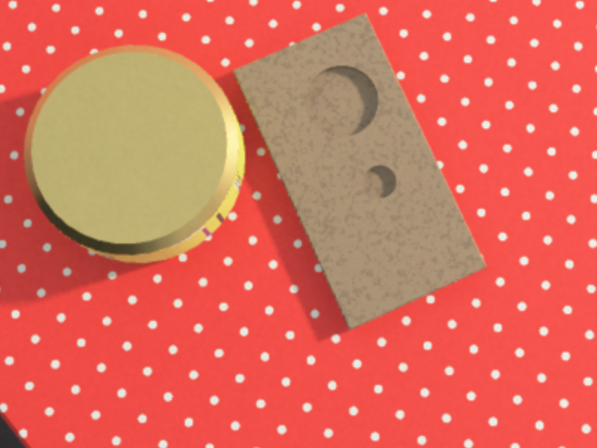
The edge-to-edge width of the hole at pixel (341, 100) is 31 mm.
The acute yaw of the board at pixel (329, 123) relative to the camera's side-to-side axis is 66°.
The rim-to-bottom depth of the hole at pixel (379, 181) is 4 mm.
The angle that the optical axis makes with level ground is 82°.
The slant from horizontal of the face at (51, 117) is 0°.
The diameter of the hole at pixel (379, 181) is 14 mm.
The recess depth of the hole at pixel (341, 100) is 4 mm.
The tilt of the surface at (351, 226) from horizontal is 0°.
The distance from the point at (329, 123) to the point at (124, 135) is 86 mm.
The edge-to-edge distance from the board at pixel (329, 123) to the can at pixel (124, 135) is 7 mm.
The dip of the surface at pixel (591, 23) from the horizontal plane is 0°.
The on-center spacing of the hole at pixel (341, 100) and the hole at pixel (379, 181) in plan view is 38 mm.
